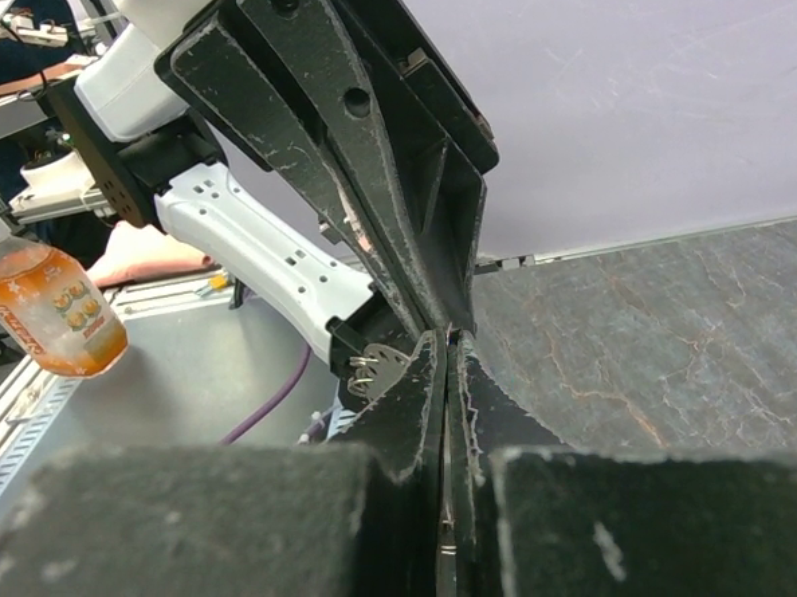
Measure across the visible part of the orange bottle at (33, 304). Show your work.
True size ≈ 10.4 cm
Edge pixels: (5, 329), (80, 265)
Size in pixels = √((80 - 5)² + (329 - 265)²) = 99 px
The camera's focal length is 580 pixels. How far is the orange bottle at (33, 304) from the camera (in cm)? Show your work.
Depth = focal length × true size / size in pixels = 580 × 10.4 / 99 = 60.9 cm
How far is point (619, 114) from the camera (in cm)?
66.5
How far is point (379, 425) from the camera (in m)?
0.086
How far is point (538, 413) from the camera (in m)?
0.511
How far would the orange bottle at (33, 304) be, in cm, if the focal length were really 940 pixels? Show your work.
Depth = focal length × true size / size in pixels = 940 × 10.4 / 99 = 98.7 cm
